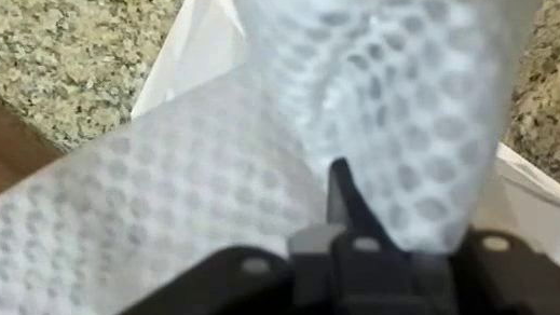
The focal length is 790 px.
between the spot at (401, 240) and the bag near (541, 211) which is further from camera bag near (541, 211)
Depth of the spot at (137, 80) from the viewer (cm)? 72.4
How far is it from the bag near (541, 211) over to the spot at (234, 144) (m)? 0.365
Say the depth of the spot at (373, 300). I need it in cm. 10.8
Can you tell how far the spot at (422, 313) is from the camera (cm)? 10.4
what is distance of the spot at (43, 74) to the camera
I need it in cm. 70.4
